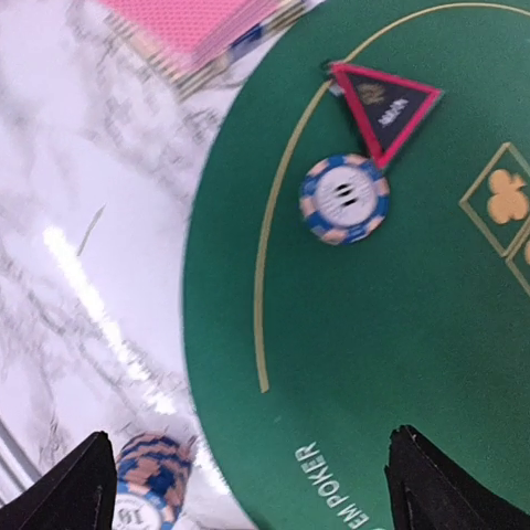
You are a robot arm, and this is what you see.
Relative to where the gripper currently aims, the blue disc @ (345, 192) lies 1.7 inches right and 1.6 inches up.
Relative to where the gripper currently aims, the red-rimmed triangle @ (389, 105) lies 2.8 inches right and 3.3 inches up.
The approach depth from the fingertips to the red-rimmed triangle @ (389, 105) is about 5.1 inches.
